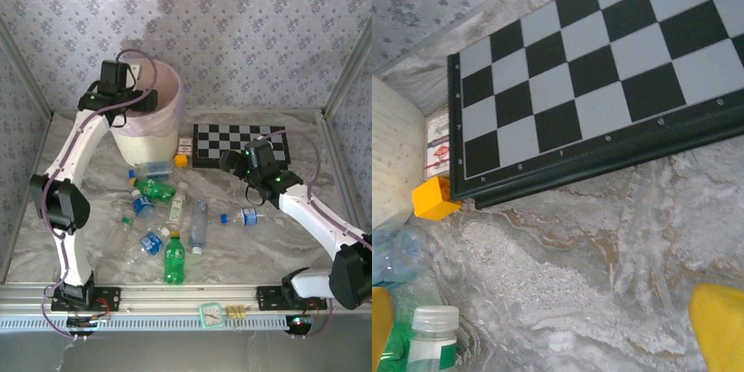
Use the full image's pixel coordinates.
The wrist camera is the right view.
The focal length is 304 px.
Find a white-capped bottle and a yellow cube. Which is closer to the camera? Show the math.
White-capped bottle: at (433, 334), depth ≈ 26.0 cm
Yellow cube: at (435, 198), depth ≈ 31.4 cm
Depths: 26.0 < 31.4
Closer: white-capped bottle
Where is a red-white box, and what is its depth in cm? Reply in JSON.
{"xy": [438, 143], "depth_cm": 35.3}
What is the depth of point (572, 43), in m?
0.275
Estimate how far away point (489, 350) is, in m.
0.276
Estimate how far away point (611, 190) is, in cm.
26.5
